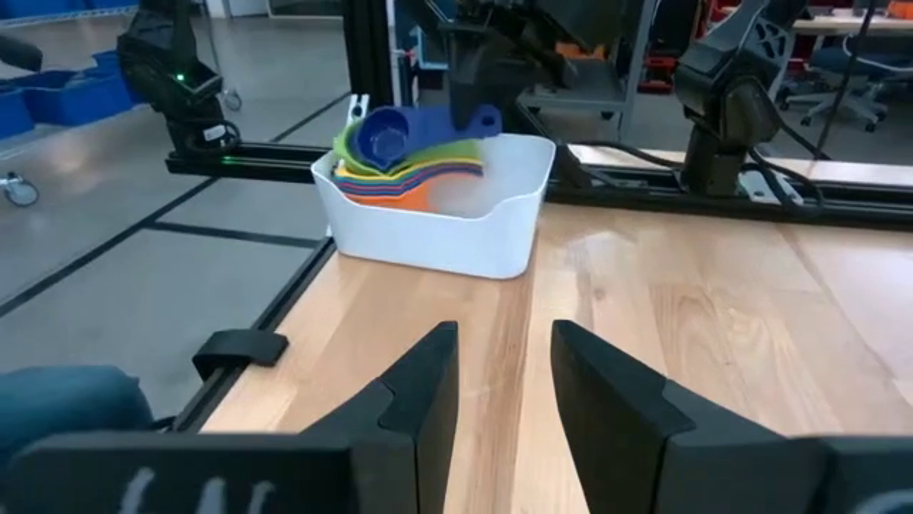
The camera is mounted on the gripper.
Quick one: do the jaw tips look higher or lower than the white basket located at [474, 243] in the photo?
Lower.
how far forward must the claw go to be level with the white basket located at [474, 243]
About 10.1in.
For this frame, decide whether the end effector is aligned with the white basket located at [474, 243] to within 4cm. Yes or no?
No
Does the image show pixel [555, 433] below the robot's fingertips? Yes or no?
Yes.
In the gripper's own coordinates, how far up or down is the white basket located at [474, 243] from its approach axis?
2.5in down.
